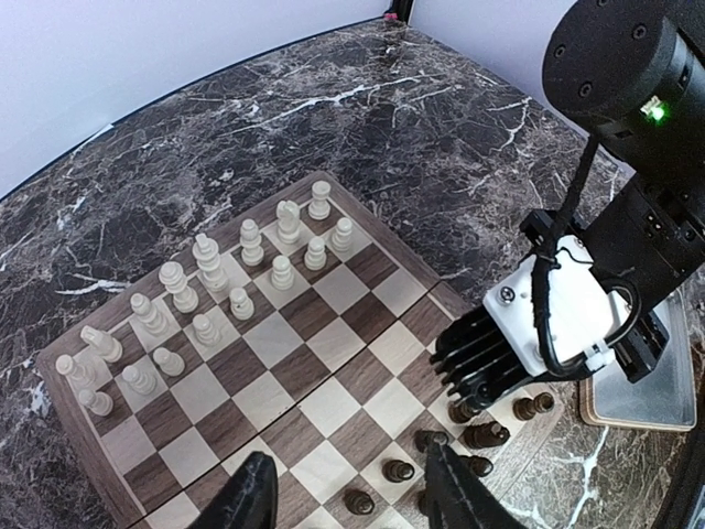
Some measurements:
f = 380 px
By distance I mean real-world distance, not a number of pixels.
The distance of the point at x=507, y=131 from the point at x=491, y=498 is about 472 millimetres.
Comparing how far the point at x=401, y=166 and the point at x=503, y=268 are from the camera, the farther is the point at x=401, y=166.
The camera depth at the point at x=491, y=498 is 63 millimetres.
Looking through the camera, the point at x=257, y=376 is about 232 millimetres away.
When the point at x=507, y=131 and the point at x=120, y=93 are compared by camera distance, the farther is the point at x=507, y=131.
In this image, the depth of the point at x=111, y=447 is roughly 193 millimetres.
